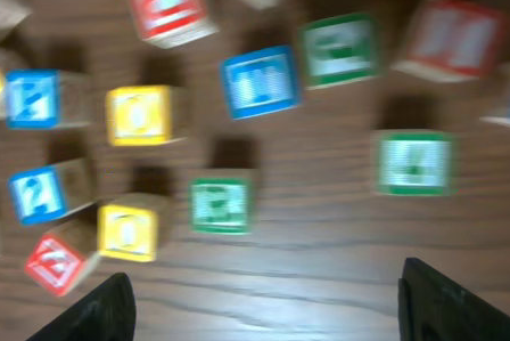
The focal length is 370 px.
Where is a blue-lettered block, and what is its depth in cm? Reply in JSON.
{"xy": [258, 72], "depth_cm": 18.0}
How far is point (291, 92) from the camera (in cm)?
18.0
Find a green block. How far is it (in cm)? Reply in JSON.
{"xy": [337, 38], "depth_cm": 17.2}
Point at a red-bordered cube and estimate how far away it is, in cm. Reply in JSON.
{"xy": [457, 31], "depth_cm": 16.4}
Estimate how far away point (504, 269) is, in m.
0.205
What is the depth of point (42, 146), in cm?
23.7
